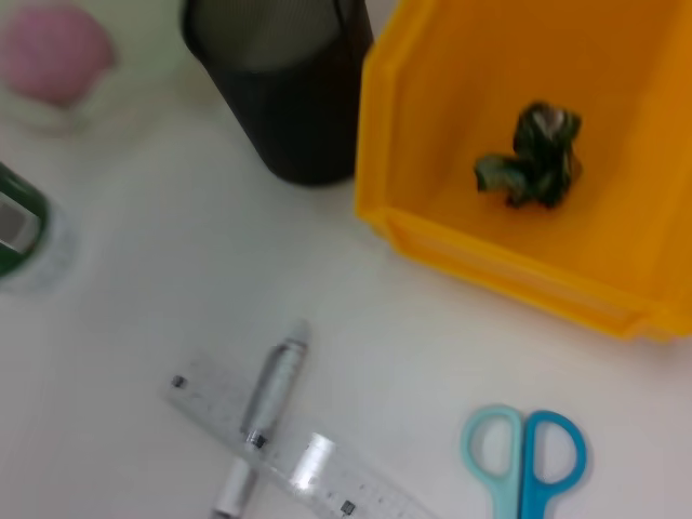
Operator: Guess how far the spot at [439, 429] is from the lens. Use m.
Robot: ~0.300m.
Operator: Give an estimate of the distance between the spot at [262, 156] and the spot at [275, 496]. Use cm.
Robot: ~17.4cm.
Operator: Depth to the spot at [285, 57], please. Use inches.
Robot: ~13.2in.
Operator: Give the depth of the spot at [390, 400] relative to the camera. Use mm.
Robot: ~308mm.
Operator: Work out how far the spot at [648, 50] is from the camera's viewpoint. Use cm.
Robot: ~35.3cm.
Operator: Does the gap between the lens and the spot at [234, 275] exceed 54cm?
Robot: No.
